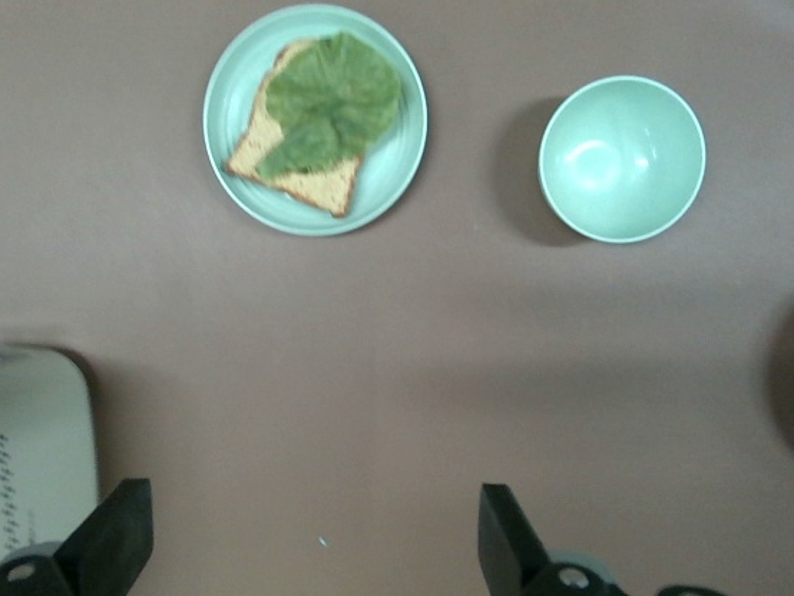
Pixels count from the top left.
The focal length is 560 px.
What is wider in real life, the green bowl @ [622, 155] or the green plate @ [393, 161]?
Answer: the green plate
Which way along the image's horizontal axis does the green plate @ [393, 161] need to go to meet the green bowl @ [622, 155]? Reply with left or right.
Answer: right
